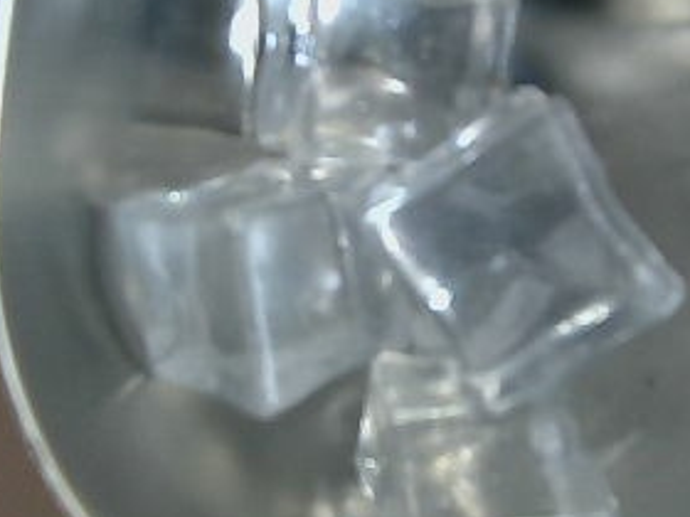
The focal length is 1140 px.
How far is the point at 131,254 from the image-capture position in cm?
18.9

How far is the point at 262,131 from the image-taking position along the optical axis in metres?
0.197

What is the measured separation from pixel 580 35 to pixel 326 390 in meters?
0.081

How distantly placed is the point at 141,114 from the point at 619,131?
0.086 m

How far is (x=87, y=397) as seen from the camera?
17.9 centimetres

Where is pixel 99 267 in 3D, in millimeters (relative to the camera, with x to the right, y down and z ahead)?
(-40, 1, 188)

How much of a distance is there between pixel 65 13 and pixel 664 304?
0.374 ft

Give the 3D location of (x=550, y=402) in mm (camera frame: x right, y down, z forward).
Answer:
(34, 24, 185)

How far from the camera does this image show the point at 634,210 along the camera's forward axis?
8.14 inches

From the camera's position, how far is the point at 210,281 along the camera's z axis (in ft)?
0.615

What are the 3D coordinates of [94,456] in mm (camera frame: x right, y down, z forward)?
(-37, 29, 172)

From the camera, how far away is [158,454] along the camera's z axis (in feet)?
0.578

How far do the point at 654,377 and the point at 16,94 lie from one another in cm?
11.7

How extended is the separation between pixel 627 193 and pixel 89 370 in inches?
3.94

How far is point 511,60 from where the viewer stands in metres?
0.204

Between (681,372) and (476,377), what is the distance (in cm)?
3.8

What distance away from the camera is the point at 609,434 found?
0.186m

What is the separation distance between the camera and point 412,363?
18.8cm
